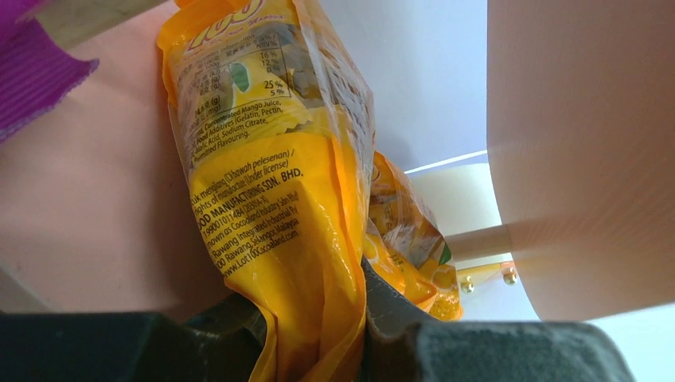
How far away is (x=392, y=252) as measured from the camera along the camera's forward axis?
25.0cm

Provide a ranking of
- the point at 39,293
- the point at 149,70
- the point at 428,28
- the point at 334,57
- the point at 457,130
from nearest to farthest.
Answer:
1. the point at 39,293
2. the point at 334,57
3. the point at 149,70
4. the point at 428,28
5. the point at 457,130

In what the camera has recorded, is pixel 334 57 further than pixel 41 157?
Yes

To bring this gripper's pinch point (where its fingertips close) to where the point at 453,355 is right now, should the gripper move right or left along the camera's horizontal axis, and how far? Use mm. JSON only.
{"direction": "right", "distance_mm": 18}

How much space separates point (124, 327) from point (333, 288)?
0.050 meters

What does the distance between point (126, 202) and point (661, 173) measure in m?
0.168

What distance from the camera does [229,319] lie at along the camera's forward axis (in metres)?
0.072

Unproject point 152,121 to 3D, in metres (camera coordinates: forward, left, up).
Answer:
(0.132, 0.074, 0.028)

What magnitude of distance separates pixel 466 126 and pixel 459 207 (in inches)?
7.32

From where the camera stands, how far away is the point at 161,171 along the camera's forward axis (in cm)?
13.0

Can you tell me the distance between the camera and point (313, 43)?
4.17 inches

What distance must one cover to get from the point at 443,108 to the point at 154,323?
60.5cm

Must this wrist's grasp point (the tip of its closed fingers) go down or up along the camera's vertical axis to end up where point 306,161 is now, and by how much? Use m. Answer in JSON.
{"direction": "up", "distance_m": 0.033}

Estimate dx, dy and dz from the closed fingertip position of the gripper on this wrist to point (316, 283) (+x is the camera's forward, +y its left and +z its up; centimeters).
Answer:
(-6.8, -0.2, 0.4)

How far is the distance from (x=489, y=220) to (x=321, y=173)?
1.620 feet

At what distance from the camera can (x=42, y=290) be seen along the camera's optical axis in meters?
0.083

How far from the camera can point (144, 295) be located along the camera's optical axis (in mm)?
110

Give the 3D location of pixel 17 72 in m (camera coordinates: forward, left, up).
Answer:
(0.067, 0.064, 0.024)

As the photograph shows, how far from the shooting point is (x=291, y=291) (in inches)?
3.24

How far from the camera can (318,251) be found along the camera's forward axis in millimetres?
81

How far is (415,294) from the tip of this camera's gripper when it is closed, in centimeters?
11.9

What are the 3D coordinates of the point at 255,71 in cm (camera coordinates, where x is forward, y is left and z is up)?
(9.7, 2.5, 3.5)

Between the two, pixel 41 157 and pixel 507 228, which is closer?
pixel 41 157

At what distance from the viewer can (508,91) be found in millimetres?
238

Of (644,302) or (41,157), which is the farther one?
(644,302)

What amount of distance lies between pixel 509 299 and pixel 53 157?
2.366 ft

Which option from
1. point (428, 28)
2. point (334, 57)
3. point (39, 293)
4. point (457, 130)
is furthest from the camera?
point (457, 130)
